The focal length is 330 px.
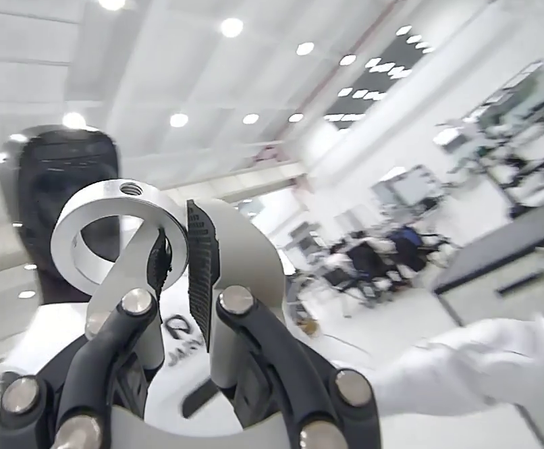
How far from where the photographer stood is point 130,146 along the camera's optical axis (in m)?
4.959

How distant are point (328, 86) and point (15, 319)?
314.91 inches

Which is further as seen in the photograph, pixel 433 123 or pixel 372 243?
pixel 433 123

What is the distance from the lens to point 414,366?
557mm

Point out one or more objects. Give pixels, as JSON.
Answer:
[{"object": "ring", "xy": [100, 192]}]

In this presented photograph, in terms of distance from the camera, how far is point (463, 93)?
6.414m

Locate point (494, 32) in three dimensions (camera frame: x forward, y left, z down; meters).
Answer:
(6.000, -3.775, -3.273)

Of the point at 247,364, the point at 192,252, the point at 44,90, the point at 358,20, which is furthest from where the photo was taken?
the point at 358,20

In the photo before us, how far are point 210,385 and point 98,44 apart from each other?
167.51 inches

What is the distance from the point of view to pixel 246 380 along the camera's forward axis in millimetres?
86

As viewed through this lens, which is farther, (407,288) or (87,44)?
(407,288)

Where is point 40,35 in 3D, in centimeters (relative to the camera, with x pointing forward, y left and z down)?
(280.6, 230.9, -191.7)

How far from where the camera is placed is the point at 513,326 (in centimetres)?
49.2

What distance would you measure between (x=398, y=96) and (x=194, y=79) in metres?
4.386

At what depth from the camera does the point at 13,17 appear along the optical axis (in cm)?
251.4

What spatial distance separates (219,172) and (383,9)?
471.8 cm

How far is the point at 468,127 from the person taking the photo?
6.154 m

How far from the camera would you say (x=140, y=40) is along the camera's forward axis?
3690 mm
